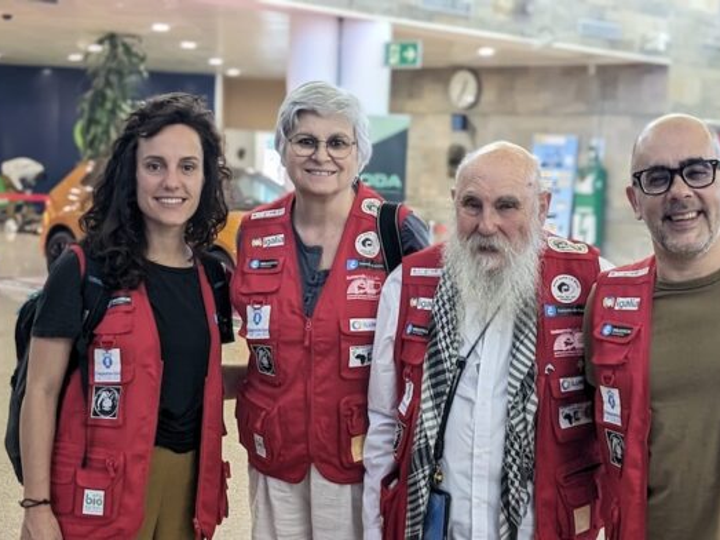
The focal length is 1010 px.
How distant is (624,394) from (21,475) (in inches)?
57.6

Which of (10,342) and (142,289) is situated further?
(10,342)

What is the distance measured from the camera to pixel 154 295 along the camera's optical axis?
8.34 feet

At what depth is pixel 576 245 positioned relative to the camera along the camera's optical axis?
2.58 metres

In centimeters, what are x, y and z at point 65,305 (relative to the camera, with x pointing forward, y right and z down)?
(240, -69, 8)

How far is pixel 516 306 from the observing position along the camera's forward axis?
8.00ft

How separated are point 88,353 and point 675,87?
613 inches

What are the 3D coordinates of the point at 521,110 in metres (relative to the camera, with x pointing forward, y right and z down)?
(17.92, 2.87, -2.83)

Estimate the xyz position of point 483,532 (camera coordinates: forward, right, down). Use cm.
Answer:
(237, 29, 62)

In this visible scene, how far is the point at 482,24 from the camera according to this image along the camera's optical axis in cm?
1356

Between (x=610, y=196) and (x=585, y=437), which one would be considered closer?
(x=585, y=437)

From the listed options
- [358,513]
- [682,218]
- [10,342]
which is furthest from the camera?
[10,342]

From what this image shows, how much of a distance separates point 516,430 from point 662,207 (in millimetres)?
610

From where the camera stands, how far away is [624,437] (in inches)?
89.2

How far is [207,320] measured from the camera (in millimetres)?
2600

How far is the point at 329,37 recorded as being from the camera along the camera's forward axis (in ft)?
37.3

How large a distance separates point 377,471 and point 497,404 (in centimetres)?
42

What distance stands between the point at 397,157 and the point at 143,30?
4.43m

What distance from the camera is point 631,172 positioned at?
234 centimetres

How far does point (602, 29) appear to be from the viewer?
15.4 metres

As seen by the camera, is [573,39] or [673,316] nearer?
[673,316]

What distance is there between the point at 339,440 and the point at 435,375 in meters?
0.43

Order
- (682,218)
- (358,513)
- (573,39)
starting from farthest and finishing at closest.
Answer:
(573,39)
(358,513)
(682,218)
